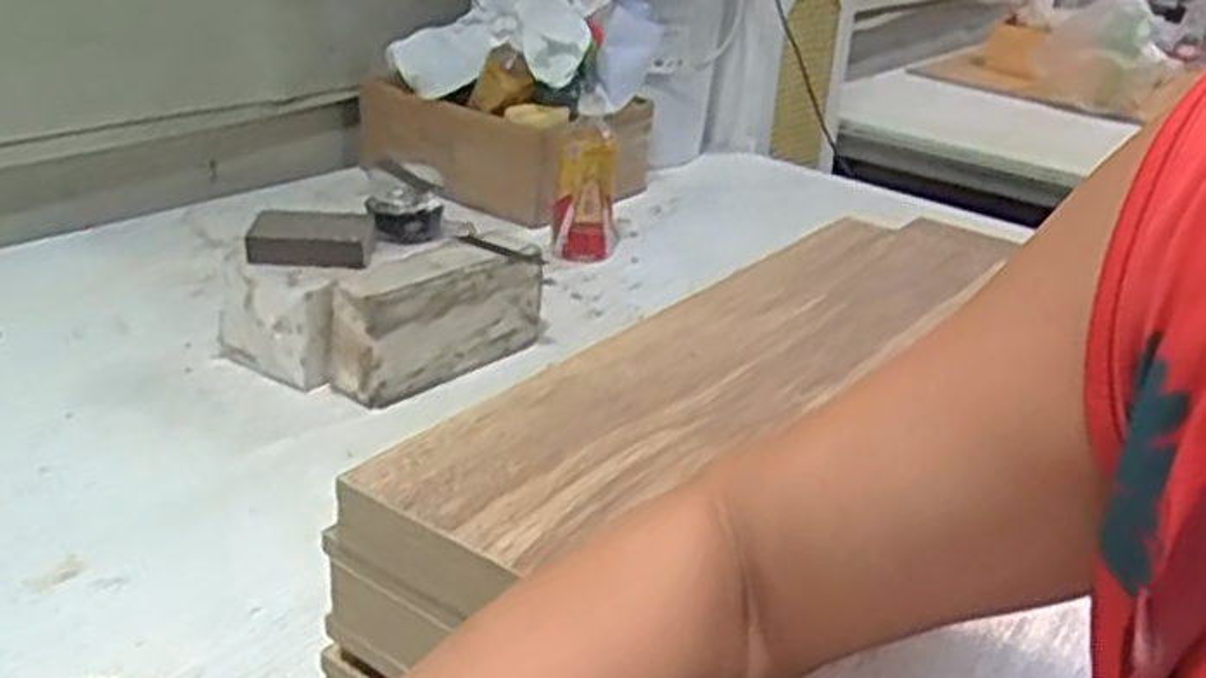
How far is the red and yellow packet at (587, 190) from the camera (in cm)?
130.3
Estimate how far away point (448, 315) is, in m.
0.984
